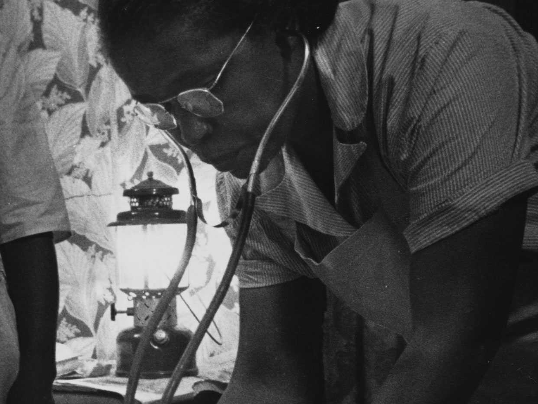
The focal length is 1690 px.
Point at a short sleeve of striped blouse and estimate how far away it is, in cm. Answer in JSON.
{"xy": [458, 121], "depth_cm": 169.4}
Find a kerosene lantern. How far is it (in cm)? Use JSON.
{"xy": [149, 273], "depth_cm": 314.3}
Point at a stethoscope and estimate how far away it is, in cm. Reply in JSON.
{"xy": [182, 365], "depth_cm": 150.5}
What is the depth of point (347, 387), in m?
2.93
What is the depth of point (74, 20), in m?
3.38
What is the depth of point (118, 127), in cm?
334.8
